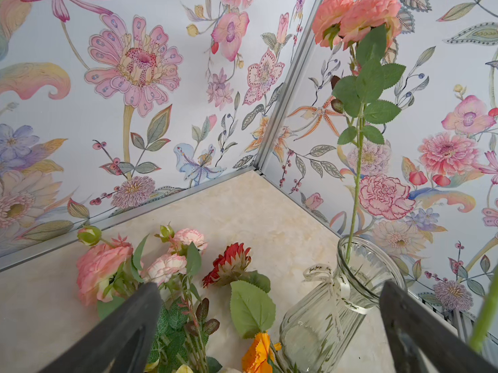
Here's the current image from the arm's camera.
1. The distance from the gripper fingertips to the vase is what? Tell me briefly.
The vase is 28.8 centimetres away.
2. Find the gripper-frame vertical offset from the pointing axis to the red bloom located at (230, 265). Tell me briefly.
You'd move 23.1 centimetres down.
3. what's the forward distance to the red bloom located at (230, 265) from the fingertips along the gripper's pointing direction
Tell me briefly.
About 21.5 centimetres along the axis.
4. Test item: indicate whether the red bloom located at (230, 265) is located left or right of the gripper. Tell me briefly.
I'm going with left.
